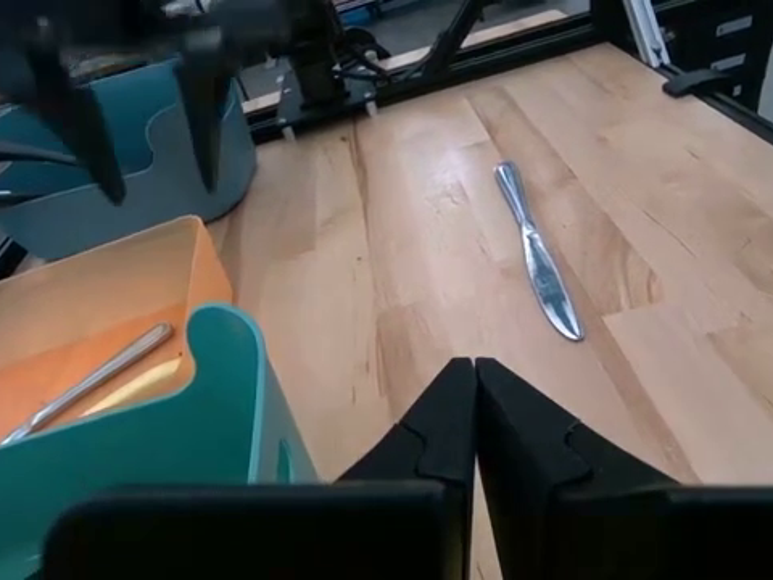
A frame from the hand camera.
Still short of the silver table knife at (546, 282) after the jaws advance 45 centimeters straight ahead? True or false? False.
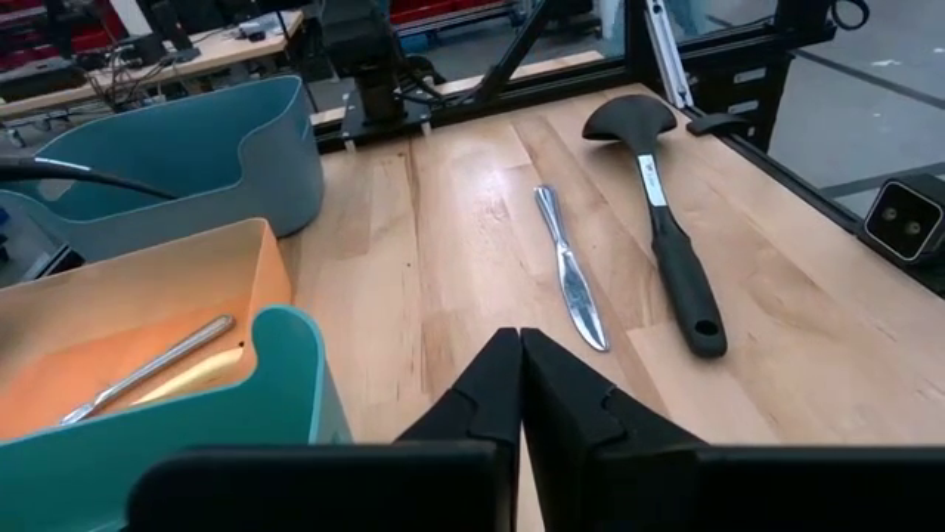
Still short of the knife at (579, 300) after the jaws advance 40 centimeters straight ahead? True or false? False.
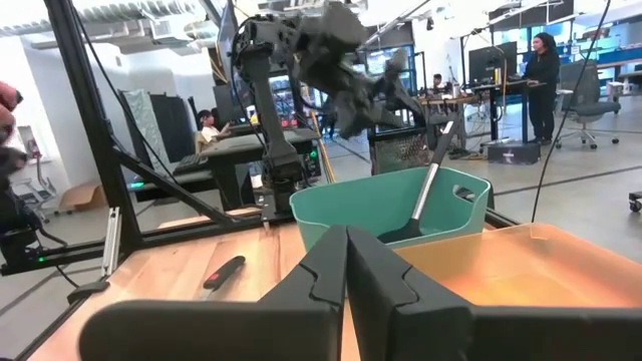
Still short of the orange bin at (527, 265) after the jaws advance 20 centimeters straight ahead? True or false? True.
